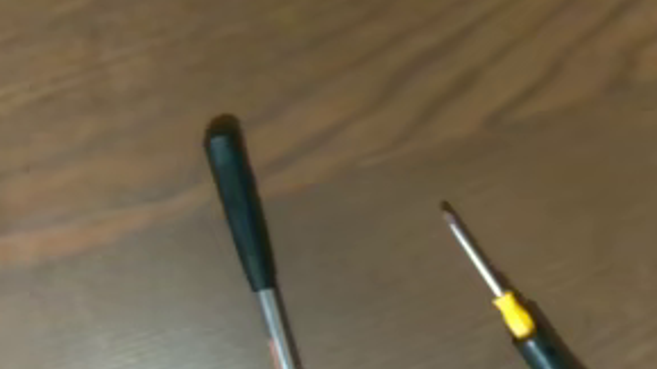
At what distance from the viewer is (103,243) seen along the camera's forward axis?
0.364 meters

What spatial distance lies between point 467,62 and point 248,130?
0.115m

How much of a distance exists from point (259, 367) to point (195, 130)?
0.124 metres

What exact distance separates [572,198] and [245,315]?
17.7cm

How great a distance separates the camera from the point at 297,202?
370 mm

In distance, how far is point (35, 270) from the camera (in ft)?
1.188

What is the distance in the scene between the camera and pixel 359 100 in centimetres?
37.1

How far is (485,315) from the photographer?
378mm

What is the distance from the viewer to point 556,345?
14.94 inches

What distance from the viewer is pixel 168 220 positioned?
366 mm

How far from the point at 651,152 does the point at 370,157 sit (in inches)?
5.73

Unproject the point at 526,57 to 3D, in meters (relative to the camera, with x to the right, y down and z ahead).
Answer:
(0.100, -0.064, 0.377)

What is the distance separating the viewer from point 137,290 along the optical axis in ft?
1.200

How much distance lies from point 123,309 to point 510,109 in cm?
22.0

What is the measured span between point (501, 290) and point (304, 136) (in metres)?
0.127

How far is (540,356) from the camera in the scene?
370 millimetres

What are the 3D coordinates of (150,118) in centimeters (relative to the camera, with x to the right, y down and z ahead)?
(-8.8, -3.2, 36.5)

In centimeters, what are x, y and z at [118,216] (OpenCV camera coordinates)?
(-10.5, 1.6, 36.4)
